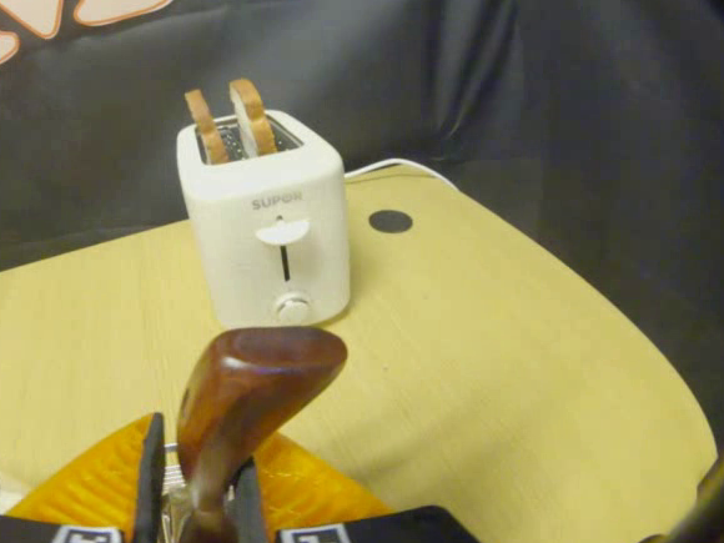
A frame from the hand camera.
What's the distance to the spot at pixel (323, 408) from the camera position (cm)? 28.9cm
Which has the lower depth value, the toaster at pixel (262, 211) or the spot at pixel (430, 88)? the toaster at pixel (262, 211)
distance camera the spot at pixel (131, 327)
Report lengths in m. 0.345m
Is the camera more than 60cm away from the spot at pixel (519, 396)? no
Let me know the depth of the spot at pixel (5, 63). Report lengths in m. 0.333m
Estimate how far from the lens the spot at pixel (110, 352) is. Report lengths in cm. 31.5cm
